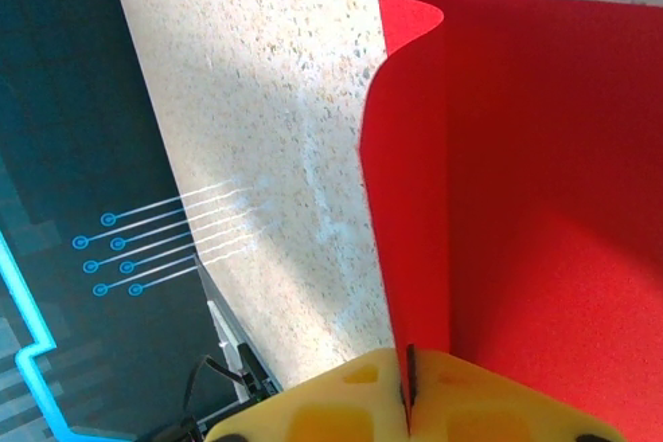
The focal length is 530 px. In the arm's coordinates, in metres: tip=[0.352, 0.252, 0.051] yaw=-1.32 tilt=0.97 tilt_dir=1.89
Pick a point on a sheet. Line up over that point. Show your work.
Sheet: at (603, 190)
Where the gripper would land: (556, 293)
Gap right in the image: about 0.005 m
Gap up in the image: about 0.028 m
Image right, in the arm's axes = (cos(yaw), sin(yaw)) = (cos(-1.32), sin(-1.32)) = (0.248, -0.969)
Image up, in the arm's axes = (-sin(yaw), cos(yaw)) = (0.969, 0.248)
Move = gap right * image right + gap up * image up = 0.005 * (0.248, -0.969) + 0.028 * (0.969, 0.248) = (0.028, 0.002) m
Goal = tip + move = (0.352, 0.252) + (0.028, 0.002) = (0.380, 0.254) m
Length of the move = sqrt(0.028^2 + 0.002^2) = 0.028 m
Lined up before moving (within 0.02 m)? 0.028 >= 0.02, so no
